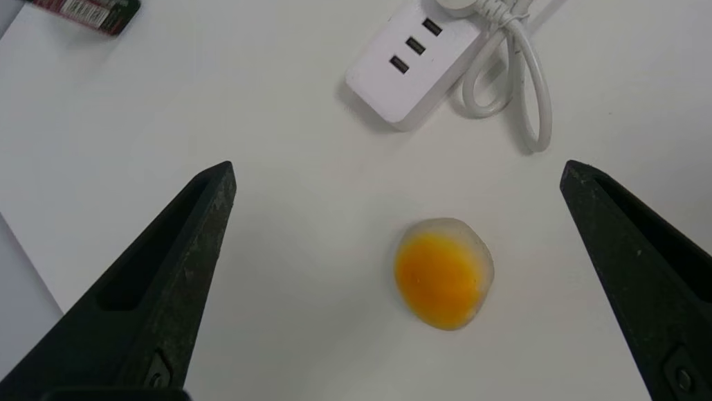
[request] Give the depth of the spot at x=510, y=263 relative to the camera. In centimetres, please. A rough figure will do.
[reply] 27 cm, roughly.
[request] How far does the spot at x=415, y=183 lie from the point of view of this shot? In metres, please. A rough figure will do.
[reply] It's about 0.29 m away.
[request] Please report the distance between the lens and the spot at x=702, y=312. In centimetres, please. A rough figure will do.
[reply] It's roughly 7 cm from the lens.
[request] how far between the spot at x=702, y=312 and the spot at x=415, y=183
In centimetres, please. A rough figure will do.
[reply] Approximately 22 cm.
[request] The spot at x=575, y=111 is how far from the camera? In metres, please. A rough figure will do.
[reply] The spot at x=575, y=111 sits about 0.26 m away.
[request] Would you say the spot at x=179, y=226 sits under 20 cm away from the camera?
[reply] yes
